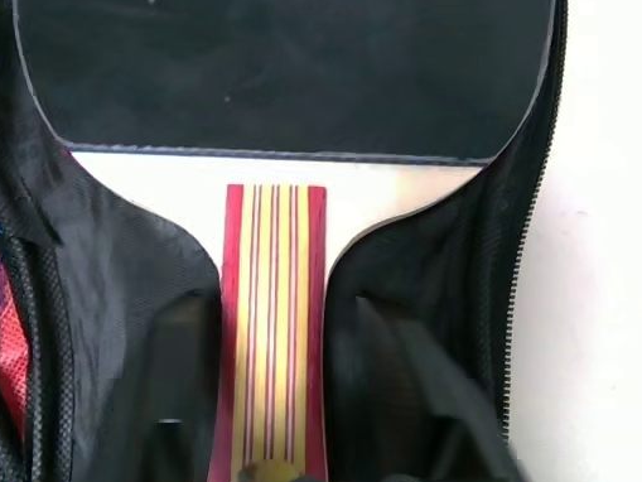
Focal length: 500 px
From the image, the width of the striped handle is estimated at 22mm.
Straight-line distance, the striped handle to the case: 54mm.
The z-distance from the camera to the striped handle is 117mm.
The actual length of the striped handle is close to 67mm.
